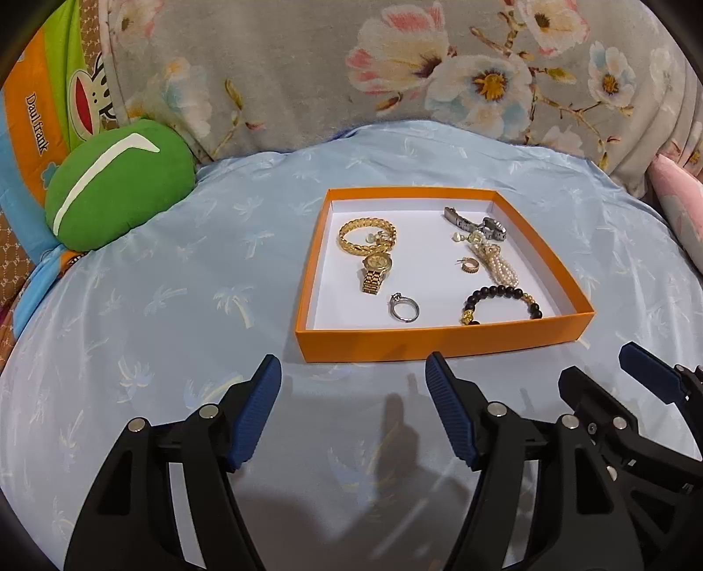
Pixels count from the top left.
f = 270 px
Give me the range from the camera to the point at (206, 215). 33.6 cm
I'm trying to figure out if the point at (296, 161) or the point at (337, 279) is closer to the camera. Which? The point at (337, 279)
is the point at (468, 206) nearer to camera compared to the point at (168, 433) No
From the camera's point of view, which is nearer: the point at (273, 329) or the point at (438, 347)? The point at (438, 347)
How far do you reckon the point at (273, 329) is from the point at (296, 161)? 33.7 cm
